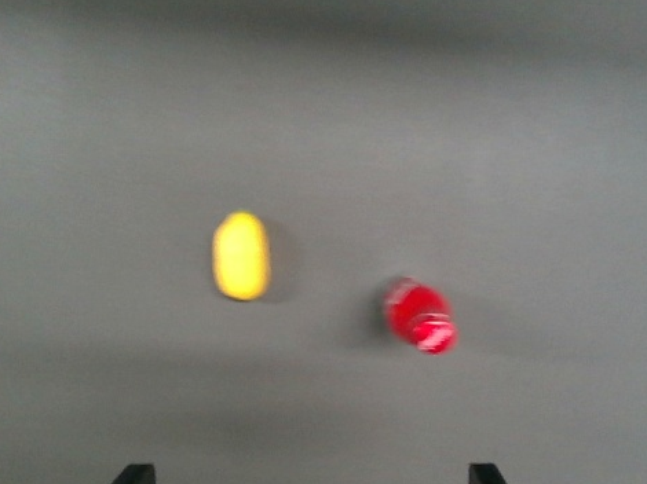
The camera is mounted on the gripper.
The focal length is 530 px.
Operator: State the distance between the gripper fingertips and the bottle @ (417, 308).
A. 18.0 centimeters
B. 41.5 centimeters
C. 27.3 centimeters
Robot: C. 27.3 centimeters
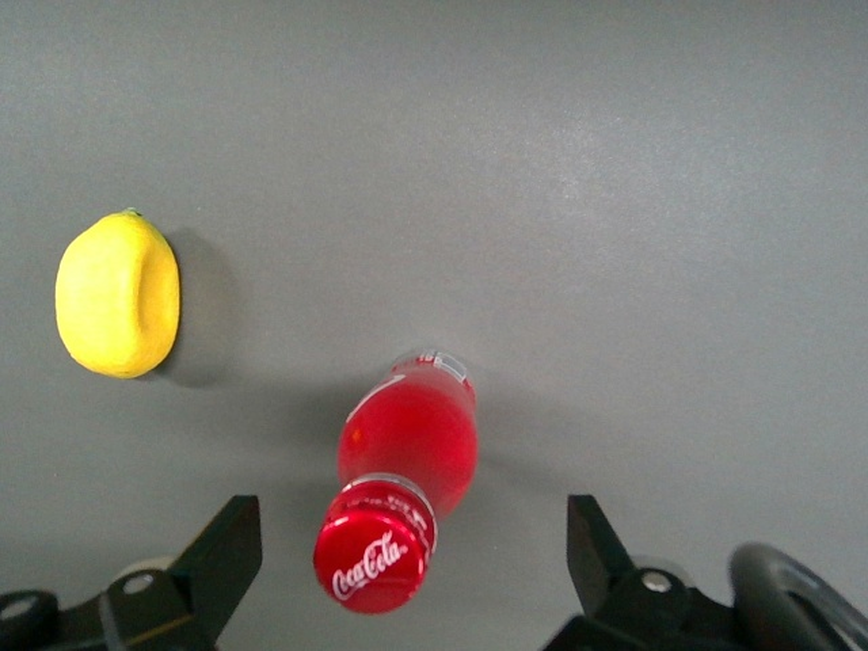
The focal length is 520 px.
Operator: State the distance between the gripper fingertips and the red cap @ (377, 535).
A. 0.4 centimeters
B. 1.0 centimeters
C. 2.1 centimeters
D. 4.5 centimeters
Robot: D. 4.5 centimeters
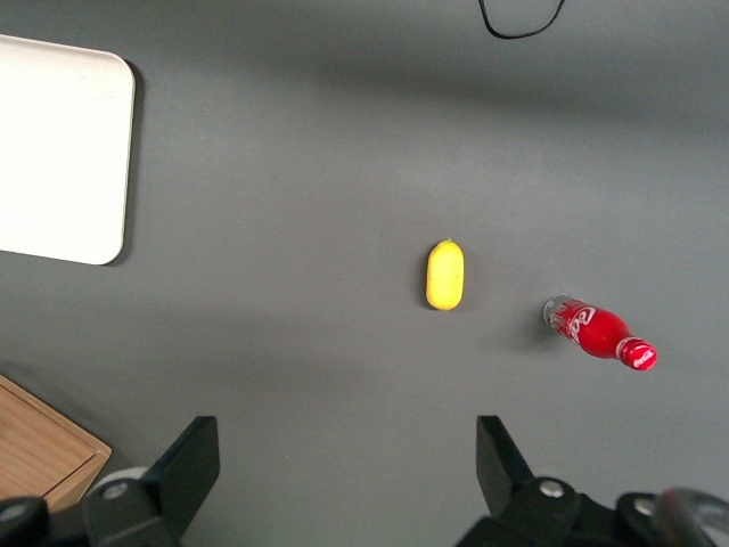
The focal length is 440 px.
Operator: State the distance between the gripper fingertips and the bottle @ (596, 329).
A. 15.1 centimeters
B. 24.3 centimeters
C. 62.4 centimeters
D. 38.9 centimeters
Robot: D. 38.9 centimeters
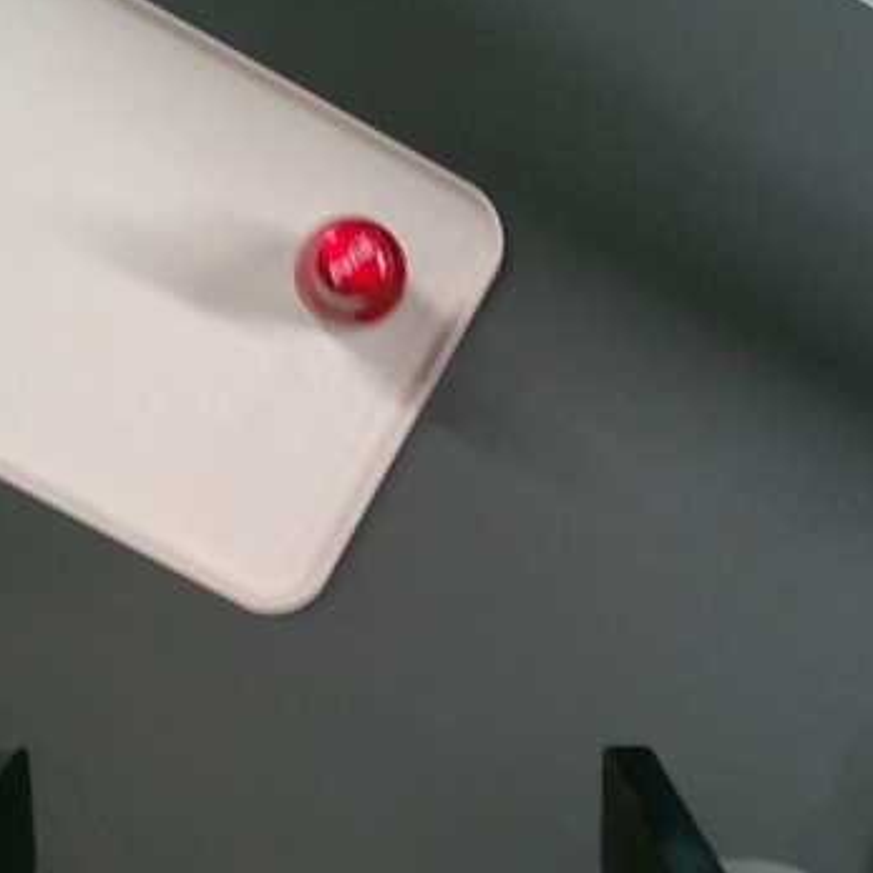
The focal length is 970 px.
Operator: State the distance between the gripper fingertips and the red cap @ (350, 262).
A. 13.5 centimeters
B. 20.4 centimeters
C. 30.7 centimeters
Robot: C. 30.7 centimeters
